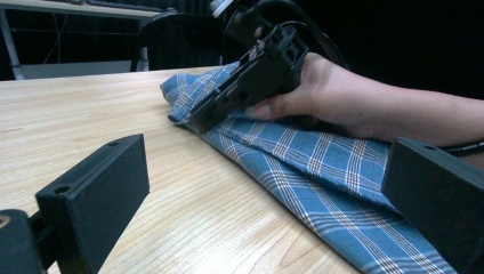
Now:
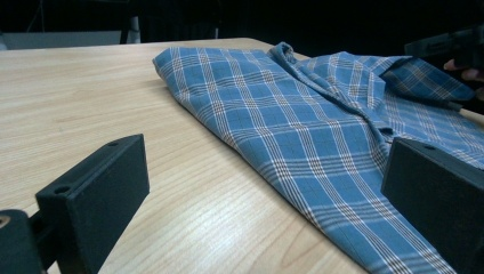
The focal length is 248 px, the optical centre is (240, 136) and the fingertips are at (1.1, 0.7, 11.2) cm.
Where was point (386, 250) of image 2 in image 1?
[379, 252]
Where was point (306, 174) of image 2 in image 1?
[303, 185]
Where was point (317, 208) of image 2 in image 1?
[314, 213]
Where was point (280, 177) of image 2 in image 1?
[279, 185]
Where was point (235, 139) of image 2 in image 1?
[237, 152]
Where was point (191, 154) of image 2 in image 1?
[196, 168]
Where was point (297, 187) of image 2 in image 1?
[295, 195]
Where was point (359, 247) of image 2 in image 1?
[353, 249]
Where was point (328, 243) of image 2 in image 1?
[324, 246]
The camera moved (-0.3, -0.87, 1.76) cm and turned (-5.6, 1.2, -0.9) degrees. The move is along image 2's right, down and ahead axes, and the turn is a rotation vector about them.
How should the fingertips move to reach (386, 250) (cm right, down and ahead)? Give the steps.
Match in image 1: (379, 252)
Lens distortion: small
Without the rotation = (379, 252) rotated by (5.6, -1.2, 0.9) degrees = (365, 225)
Disparity in y = 225 - 250 = -25 px
Pixels from centre = 225 - 136 = 89 px
Depth = (focal length · move down - pixels from centre · move ahead) / disparity = (248 · (-0.87) - 89 · 1.76) / (-25) = (-215.76 - 156.64) / (-25) = -372.4 / (-25) = 14.9 cm
Right of the camera = (x - centre x) · depth / focal length = (386 - 240) · 14.9 / 248 = 8.8 cm
Down from the camera = (y - centre y) · depth / focal length = (250 - 136) · 14.9 / 248 = 6.8 cm
From the fingertips = (right, down, depth) - fingertips = (8.8, 6.8, 14.9) - (1.1, 0.7, 11.2) = (7.7, 6.1, 3.7) cm
Between the fingers? no
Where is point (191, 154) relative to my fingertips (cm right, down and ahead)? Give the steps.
Match in image 1: (196, 168)
Lens distortion: small
Without the rotation = (196, 168) rotated by (5.6, -1.2, 0.9) degrees = (191, 143)
Disparity in y = 143 - 154 = -11 px
Pixels from centre = 143 - 136 = 7 px
Depth = (focal length · move down - pixels from centre · move ahead) / disparity = (248 · (-0.87) - 7 · 1.76) / (-11) = (-215.76 - 12.32) / (-11) = -228.08 / (-11) = 20.7 cm
Right of the camera = (x - centre x) · depth / focal length = (191 - 240) · 20.7 / 248 = -4.1 cm
Down from the camera = (y - centre y) · depth / focal length = (154 - 136) · 20.7 / 248 = 1.5 cm
From the fingertips = (right, down, depth) - fingertips = (-4.1, 1.5, 20.7) - (1.1, 0.7, 11.2) = (-5.2, 0.8, 9.5) cm
Between the fingers? no
